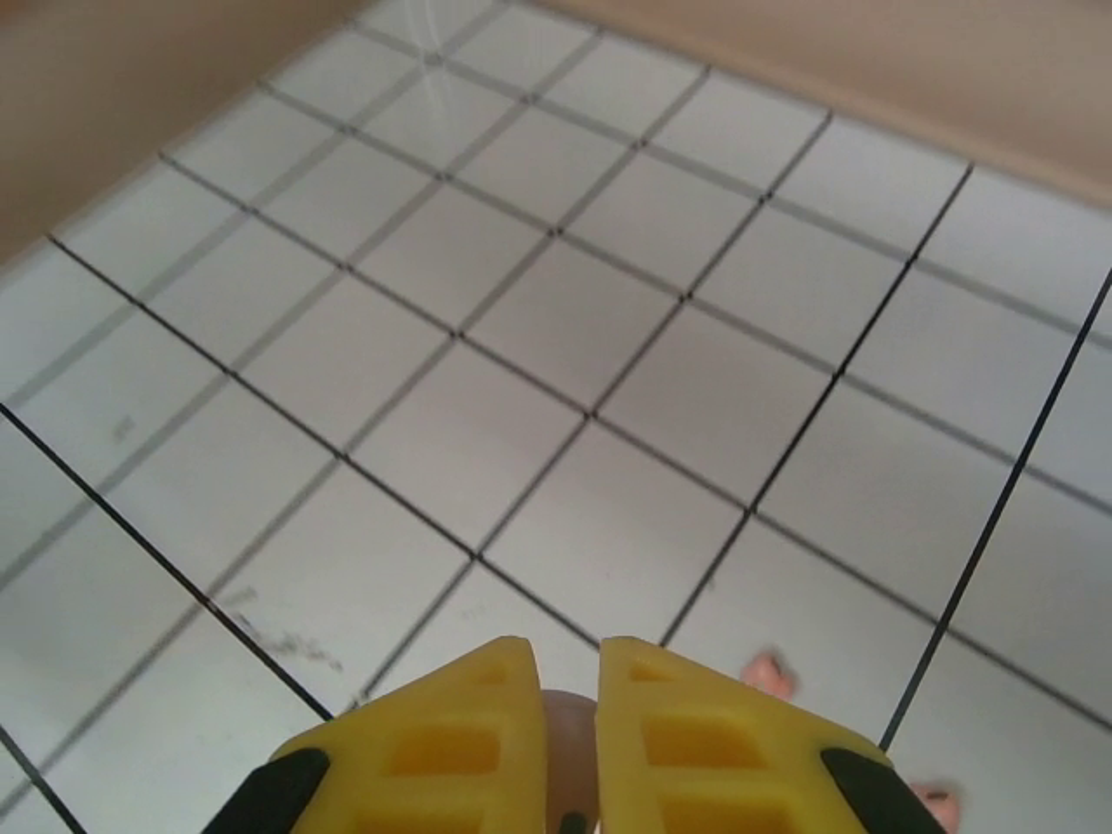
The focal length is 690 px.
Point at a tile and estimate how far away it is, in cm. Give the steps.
Location: (713, 398)
Edges: (646, 355), (789, 441)
Size in pixels = √((789 - 646)² + (441 - 355)²) = 167 px
Real size ≈ 9.3 cm
Depth = focal length × real size / size in pixels = 690 × 9.3 / 167 = 38.4 cm
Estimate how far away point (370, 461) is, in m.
0.381
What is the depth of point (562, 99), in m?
0.520
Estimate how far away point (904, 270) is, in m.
0.419
